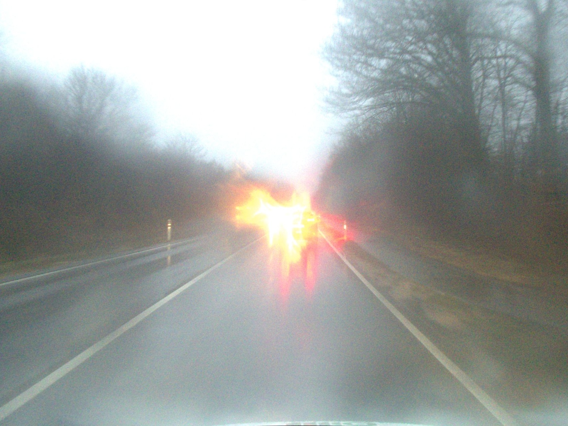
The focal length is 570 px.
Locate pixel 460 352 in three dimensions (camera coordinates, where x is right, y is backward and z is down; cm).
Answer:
(197, -633, 148)

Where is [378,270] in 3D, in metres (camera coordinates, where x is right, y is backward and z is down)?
(2.55, -15.39, 1.48)

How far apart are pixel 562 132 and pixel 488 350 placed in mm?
14690

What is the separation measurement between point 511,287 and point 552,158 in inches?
342

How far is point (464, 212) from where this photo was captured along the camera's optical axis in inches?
1194

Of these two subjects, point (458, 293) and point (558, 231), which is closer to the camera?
point (458, 293)

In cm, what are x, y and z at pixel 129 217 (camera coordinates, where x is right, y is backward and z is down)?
(-1128, -4221, 28)

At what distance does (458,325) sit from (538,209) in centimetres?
1157

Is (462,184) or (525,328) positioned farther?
(462,184)

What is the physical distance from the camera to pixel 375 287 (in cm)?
1161

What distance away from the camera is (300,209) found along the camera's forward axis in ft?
80.8

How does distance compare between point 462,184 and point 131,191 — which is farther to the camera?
point 131,191

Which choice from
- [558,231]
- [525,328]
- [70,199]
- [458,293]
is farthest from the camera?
[70,199]

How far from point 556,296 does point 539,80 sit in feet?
36.6

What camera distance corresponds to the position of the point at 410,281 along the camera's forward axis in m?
12.7

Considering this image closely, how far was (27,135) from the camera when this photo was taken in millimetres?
33959

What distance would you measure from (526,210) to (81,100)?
28191mm

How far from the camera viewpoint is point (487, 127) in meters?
18.9

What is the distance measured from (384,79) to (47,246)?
16.1m

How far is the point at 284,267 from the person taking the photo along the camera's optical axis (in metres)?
24.6

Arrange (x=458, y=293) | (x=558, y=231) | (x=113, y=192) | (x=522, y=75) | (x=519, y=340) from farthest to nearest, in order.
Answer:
(x=113, y=192) > (x=522, y=75) > (x=558, y=231) > (x=458, y=293) > (x=519, y=340)

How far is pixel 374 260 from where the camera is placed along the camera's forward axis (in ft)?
60.1

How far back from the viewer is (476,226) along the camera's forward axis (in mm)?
29891
